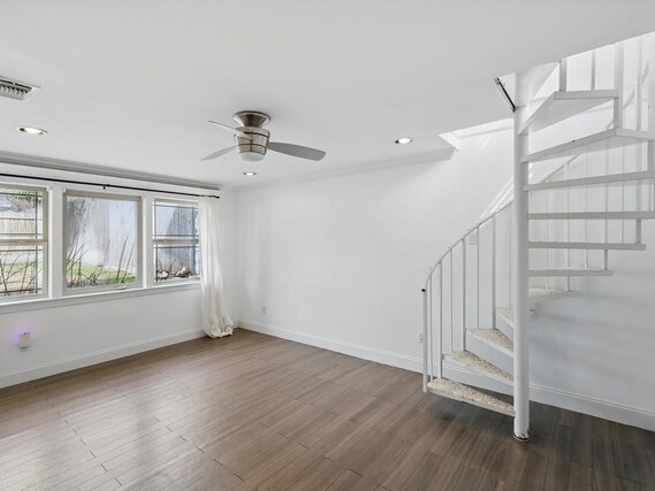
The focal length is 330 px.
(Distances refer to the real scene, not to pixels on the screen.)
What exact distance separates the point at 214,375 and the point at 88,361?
5.47 ft

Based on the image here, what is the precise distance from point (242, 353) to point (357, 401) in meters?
1.89

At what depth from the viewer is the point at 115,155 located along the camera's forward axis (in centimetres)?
333

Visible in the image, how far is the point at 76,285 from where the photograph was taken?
155 inches

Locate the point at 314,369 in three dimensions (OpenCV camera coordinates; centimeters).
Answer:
(-15, 144, 376)

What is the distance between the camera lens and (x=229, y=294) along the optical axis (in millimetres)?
5491

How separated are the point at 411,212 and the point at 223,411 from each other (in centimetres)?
279

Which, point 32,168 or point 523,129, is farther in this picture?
point 32,168

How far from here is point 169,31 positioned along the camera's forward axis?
140 cm

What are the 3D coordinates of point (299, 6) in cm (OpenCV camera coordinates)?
(-11, -94, 127)

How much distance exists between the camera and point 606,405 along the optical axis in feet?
9.00

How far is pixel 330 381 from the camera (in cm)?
347

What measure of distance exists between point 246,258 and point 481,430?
409 centimetres

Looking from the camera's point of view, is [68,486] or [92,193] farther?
[92,193]

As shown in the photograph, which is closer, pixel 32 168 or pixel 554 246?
pixel 554 246

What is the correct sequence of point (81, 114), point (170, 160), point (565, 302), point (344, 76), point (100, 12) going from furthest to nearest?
point (170, 160)
point (565, 302)
point (81, 114)
point (344, 76)
point (100, 12)

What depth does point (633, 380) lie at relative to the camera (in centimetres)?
263

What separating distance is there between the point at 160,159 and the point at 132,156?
27cm

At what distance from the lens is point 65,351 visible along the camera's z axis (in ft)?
12.0

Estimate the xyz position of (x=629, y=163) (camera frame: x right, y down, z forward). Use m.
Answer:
(2.29, -0.62, 2.58)

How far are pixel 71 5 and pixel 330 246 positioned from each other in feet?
11.6

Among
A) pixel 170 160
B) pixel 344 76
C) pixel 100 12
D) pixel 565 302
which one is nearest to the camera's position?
pixel 100 12

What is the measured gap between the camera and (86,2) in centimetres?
121
